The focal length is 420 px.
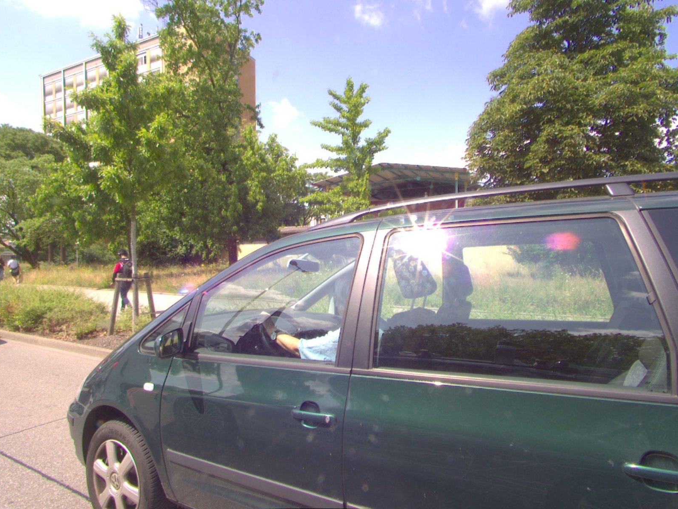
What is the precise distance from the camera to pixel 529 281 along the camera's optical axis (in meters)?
1.38

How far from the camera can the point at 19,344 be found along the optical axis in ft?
25.1

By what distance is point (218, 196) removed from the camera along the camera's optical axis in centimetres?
1901

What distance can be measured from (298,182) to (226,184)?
150 inches

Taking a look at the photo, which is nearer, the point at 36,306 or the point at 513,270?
the point at 513,270

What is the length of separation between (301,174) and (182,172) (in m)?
9.76

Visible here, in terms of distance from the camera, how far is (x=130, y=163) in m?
7.79

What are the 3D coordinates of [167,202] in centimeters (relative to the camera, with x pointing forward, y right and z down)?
(1976, -833, -240)

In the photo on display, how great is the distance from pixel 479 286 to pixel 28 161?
1386 inches

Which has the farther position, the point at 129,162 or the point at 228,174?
the point at 228,174

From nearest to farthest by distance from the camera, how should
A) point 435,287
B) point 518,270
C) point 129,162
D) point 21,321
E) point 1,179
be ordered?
1. point 518,270
2. point 435,287
3. point 129,162
4. point 21,321
5. point 1,179

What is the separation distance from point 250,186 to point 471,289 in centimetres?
1841

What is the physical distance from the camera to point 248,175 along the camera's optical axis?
769 inches

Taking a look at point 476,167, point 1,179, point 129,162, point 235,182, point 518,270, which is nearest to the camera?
point 518,270

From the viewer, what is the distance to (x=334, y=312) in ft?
11.1

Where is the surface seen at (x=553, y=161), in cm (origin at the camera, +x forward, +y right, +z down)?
(1369, 677, -281)

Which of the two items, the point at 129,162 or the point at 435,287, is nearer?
the point at 435,287

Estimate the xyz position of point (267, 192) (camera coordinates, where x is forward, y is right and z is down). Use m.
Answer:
(22.23, -3.88, -3.20)

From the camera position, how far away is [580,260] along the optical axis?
1439 millimetres

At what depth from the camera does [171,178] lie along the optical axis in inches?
328

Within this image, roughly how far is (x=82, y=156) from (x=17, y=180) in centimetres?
2551

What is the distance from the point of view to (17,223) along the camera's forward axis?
2881 centimetres

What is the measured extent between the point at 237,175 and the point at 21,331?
12.4m
